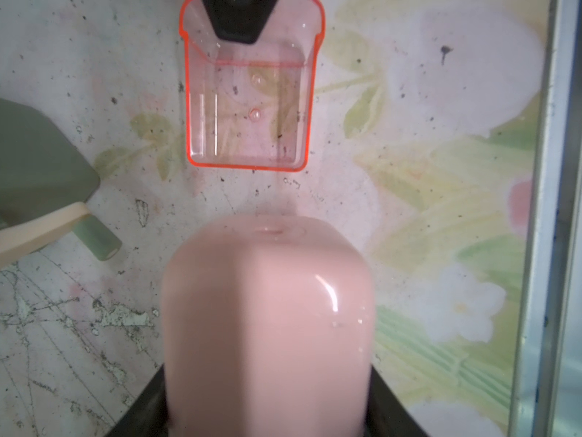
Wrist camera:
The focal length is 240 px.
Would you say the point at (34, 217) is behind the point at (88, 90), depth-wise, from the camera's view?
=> no
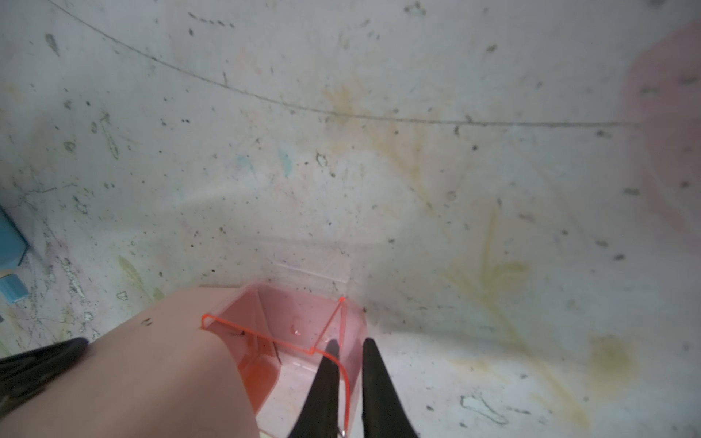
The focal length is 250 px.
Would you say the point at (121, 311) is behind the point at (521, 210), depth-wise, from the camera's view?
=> yes
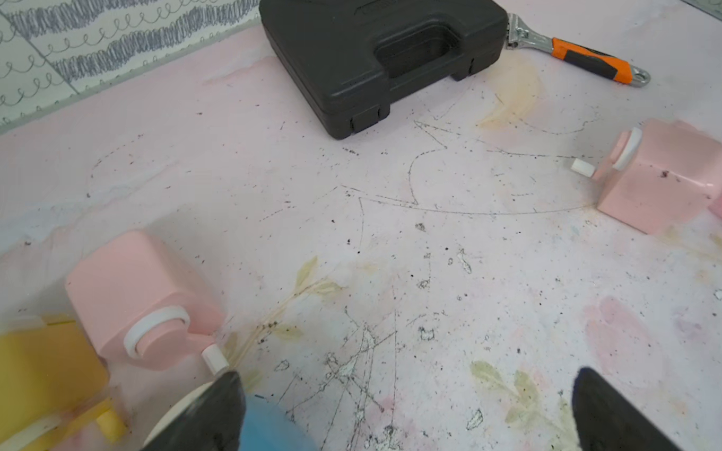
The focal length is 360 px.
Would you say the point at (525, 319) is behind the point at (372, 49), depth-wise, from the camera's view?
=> no
